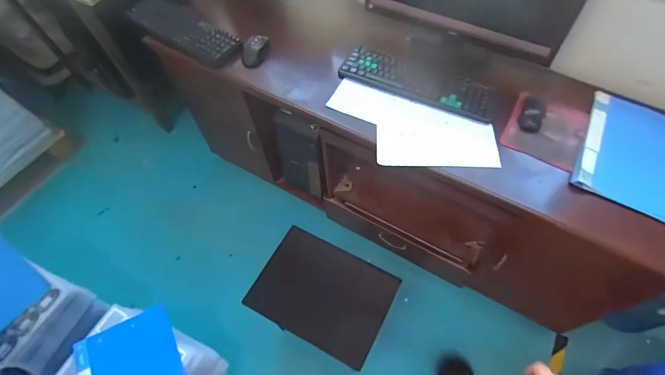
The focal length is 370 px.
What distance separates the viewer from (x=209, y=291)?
139.7 centimetres

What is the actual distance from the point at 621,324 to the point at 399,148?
0.998 m

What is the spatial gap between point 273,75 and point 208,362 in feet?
2.823

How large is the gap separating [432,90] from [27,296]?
1.242 m

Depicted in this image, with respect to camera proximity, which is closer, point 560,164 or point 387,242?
point 560,164

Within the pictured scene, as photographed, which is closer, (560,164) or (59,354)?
(560,164)

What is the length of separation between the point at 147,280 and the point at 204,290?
0.188m

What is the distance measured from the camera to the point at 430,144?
35.83 inches

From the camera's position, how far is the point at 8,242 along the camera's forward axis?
3.870 ft

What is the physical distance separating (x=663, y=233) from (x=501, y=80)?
1.697ft

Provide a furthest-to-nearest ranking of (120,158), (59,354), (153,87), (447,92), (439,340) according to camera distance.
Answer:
(120,158) → (153,87) → (439,340) → (59,354) → (447,92)

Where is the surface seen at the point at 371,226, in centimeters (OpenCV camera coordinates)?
(13.8, 13.5, 129.5)

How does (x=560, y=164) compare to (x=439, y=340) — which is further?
(x=439, y=340)

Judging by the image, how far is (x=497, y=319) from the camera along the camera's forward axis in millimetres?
1239

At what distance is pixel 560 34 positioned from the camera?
0.851 meters

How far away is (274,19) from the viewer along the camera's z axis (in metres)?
1.307

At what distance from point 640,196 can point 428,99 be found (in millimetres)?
539

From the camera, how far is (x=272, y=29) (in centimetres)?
132.4

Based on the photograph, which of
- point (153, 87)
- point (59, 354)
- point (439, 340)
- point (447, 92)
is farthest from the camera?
point (153, 87)

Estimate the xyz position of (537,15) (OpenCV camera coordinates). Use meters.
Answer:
(0.500, -0.416, 0.862)

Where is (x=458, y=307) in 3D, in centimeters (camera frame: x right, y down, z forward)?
(44.3, 42.0, 128.0)

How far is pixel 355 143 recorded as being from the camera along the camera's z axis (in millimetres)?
961

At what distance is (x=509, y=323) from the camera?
1226 millimetres
